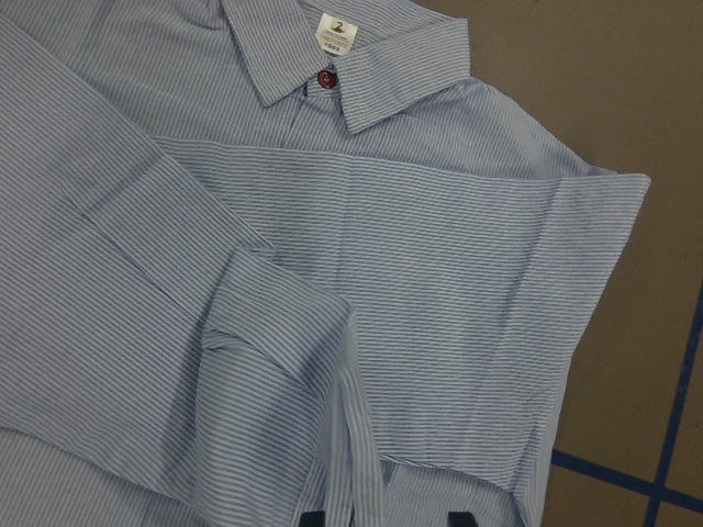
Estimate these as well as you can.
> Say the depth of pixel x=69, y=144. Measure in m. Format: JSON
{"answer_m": 0.298}
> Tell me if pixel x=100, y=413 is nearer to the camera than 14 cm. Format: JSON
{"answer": false}
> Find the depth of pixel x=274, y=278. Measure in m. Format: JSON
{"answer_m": 0.310}
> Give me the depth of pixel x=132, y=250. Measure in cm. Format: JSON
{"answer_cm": 29.9}
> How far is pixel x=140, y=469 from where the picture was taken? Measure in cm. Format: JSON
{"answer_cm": 28.3}
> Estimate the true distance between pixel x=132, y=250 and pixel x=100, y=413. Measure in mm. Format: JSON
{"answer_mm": 93}
